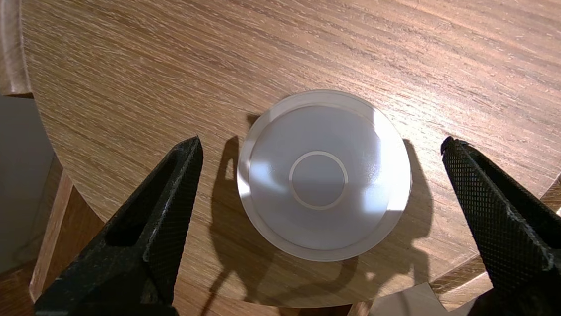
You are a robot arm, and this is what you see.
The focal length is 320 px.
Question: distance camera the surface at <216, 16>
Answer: Maybe 8.0 inches.

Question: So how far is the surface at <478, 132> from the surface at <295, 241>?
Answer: ~4.7 inches

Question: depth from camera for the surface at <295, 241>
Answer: I'd estimate 5.6 inches.

